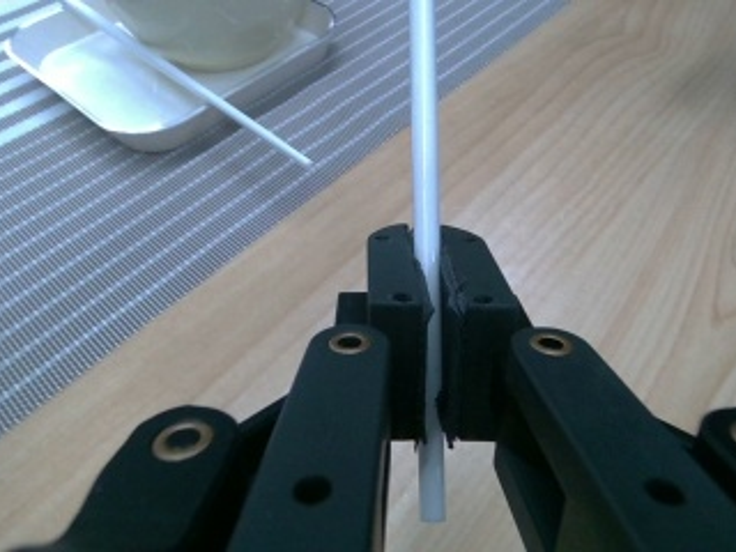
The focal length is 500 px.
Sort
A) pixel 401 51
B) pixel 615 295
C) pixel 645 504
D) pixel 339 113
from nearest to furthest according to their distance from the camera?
pixel 645 504, pixel 615 295, pixel 339 113, pixel 401 51

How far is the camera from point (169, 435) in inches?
2.45

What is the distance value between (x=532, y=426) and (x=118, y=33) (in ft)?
1.021

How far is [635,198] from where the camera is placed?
227 millimetres

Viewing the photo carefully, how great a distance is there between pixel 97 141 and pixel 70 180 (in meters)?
0.029

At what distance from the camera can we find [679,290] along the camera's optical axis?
0.197m

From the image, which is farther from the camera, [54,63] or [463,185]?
[54,63]

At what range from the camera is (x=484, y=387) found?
0.085m

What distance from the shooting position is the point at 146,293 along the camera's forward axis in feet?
0.684

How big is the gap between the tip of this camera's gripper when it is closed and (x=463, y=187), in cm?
13.6

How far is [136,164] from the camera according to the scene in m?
0.254

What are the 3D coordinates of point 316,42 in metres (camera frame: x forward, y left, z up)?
(0.277, 0.028, 0.129)

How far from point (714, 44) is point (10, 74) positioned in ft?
1.408

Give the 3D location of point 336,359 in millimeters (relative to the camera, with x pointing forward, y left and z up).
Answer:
(73, 4, -12)

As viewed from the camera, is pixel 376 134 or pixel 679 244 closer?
pixel 679 244

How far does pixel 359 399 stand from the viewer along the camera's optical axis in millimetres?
65

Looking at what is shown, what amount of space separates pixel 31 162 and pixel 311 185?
0.145 metres

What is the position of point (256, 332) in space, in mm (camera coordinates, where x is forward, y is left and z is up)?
(196, 43, -22)

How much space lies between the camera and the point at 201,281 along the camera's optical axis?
21.0cm

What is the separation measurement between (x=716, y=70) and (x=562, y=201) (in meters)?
0.154

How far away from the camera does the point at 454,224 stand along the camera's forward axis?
223mm

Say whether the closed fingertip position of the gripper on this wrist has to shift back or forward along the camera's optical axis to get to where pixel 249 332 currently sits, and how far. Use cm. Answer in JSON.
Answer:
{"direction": "forward", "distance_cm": 8.5}

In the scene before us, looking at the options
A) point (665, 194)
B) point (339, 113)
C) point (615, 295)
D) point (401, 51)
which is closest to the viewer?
point (615, 295)

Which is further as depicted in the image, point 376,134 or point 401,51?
point 401,51

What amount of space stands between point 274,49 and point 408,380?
26.4 centimetres

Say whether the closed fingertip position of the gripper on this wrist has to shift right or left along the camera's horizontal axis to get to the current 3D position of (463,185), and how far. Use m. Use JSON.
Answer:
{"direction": "right", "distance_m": 0.031}

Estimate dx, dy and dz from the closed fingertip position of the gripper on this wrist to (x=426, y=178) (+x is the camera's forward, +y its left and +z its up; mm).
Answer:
(-6, 2, 23)
